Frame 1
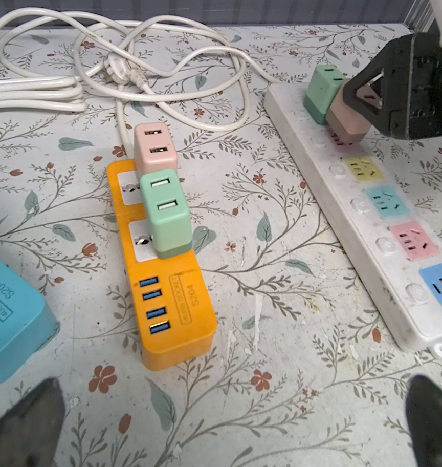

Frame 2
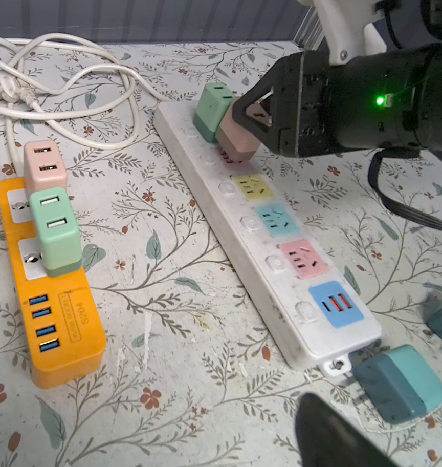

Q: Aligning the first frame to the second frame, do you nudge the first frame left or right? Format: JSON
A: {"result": "left"}
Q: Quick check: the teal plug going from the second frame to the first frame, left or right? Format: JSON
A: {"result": "right"}
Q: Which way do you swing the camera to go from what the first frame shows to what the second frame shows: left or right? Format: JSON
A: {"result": "right"}
